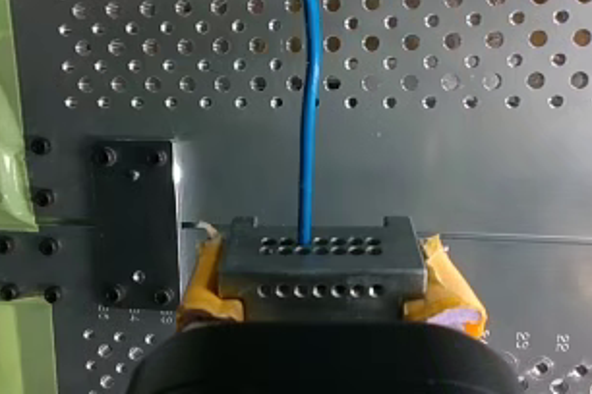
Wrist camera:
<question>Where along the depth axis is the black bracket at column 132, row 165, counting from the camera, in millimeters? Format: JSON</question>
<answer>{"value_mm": 327}</answer>
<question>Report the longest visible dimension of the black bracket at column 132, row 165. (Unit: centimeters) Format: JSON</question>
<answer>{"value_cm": 9.7}</answer>
